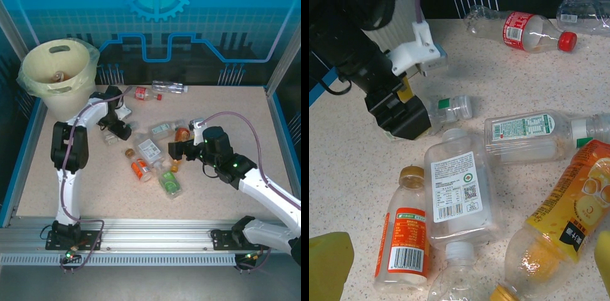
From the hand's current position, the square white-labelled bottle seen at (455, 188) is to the left.
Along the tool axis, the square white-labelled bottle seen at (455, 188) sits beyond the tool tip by 18.2 centimetres.
